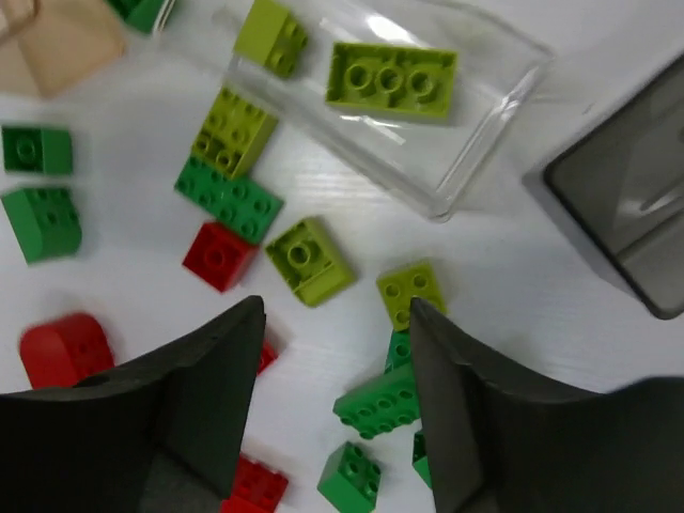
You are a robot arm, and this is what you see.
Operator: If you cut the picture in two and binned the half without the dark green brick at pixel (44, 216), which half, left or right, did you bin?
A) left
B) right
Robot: B) right
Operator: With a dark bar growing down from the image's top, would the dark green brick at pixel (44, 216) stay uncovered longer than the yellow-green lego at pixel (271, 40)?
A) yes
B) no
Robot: A) yes
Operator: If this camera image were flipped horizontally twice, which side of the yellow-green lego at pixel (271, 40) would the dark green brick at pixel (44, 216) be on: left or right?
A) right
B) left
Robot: B) left
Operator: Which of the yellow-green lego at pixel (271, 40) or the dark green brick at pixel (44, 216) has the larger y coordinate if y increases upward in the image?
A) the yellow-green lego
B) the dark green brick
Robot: A) the yellow-green lego
